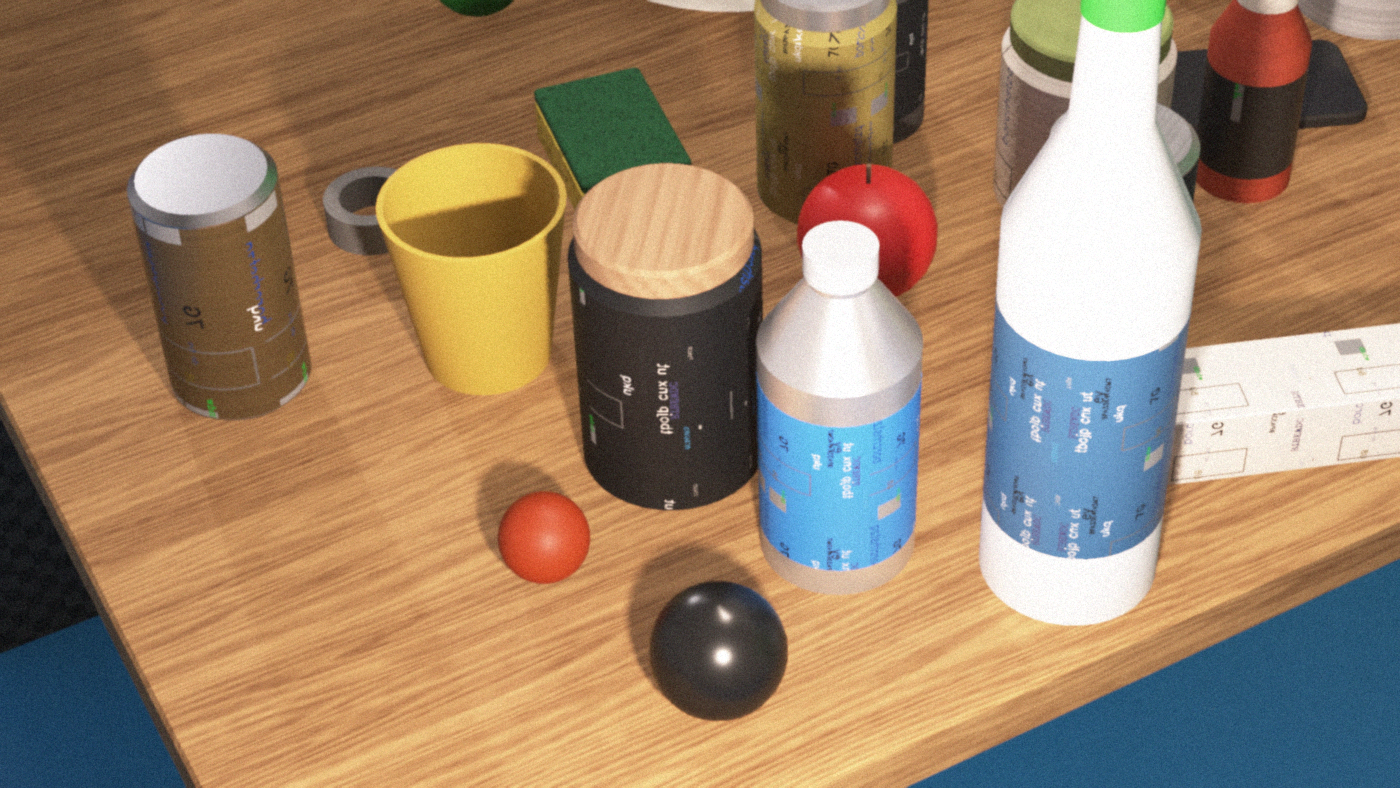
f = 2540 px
Q1. Distance of the bottle @ (1089, 339) from the lens? Give it in cm. Number only.
A1. 96.2

Q2. Distance of the ball @ (544, 537) from the lens? Give it in cm. Number only.
A2. 106.9

Q3. Distance of pixel (248, 721) from the lens? Give it in cm. Number only.
A3. 104.4

Q4. Distance of the jar @ (667, 335) from the lens? Give it in cm. Number only.
A4. 104.9

Q5. Distance of the can @ (221, 275) from the lens? Give it in cm. Number only.
A5. 111.5

Q6. Distance of pixel (1025, 126) from the lens? Give it in cm. Number only.
A6. 122.0

